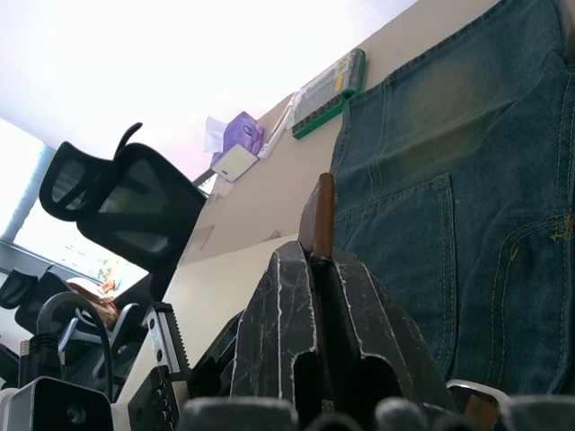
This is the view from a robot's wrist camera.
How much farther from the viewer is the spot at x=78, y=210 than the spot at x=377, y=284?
102.8 cm
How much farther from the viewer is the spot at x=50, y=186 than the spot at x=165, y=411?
87.5 cm
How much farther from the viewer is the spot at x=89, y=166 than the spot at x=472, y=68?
65.0 cm
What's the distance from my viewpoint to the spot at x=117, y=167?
101.4 cm
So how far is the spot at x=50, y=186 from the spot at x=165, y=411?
110.9 cm
